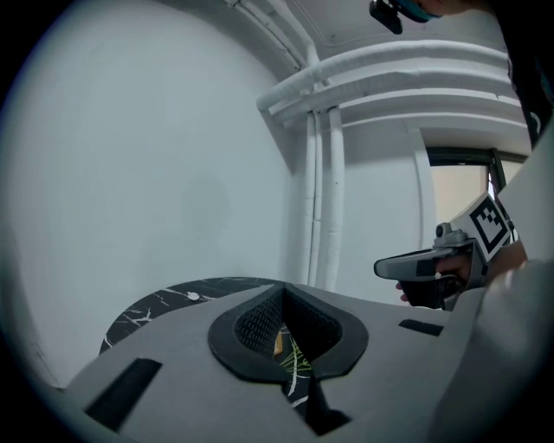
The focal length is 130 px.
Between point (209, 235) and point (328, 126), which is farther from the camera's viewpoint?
point (328, 126)

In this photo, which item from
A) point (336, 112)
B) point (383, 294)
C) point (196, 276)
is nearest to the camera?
point (196, 276)

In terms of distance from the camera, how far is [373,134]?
78.1cm

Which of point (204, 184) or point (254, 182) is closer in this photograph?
point (204, 184)

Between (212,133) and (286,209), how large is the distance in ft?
2.587

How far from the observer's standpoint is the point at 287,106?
2.926ft

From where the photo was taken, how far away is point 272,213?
102.2 cm

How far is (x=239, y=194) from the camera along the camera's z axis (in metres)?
0.795

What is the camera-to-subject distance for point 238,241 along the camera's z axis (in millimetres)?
792

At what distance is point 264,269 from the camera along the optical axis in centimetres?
96.2

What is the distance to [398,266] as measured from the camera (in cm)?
12.3

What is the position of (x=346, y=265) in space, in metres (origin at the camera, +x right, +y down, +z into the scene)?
(0.493, 0.325, 0.873)

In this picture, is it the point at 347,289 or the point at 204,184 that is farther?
the point at 347,289

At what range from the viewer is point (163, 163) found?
45.6cm

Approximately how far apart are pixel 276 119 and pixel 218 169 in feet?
2.515

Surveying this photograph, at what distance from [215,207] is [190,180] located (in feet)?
0.625

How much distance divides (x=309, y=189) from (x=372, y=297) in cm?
89.3

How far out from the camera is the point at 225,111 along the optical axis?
0.668 metres

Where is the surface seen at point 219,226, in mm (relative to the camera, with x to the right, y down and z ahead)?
(-339, 30, 699)

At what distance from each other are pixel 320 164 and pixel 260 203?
0.503 metres

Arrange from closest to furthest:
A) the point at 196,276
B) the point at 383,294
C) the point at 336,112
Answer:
the point at 196,276 < the point at 383,294 < the point at 336,112

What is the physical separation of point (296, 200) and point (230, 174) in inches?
23.81

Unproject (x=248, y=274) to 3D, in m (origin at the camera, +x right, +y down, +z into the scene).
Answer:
(-0.215, 0.368, 0.844)
